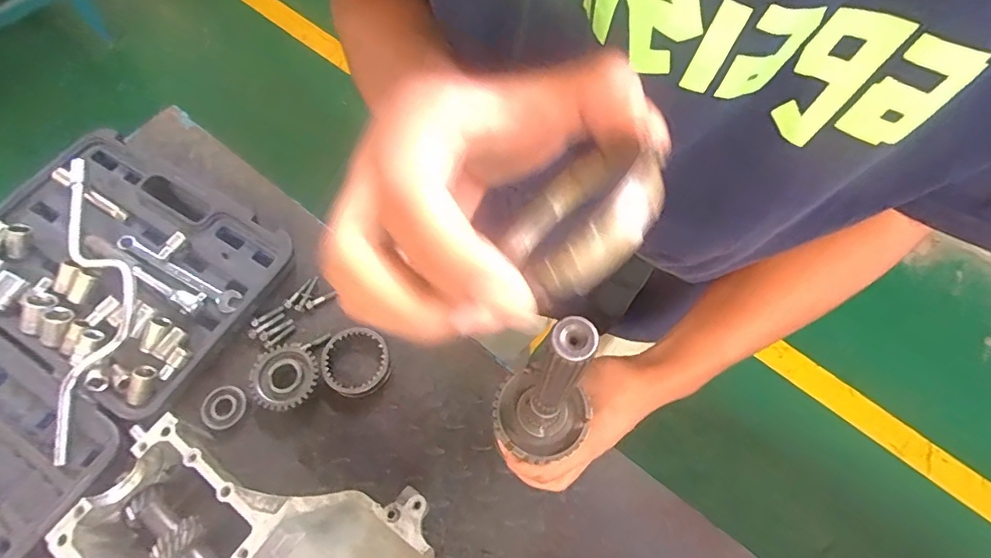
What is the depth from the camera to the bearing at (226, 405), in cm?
59.9
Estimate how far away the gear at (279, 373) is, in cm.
60.5
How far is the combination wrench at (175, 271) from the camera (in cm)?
65.0
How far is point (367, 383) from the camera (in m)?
0.604
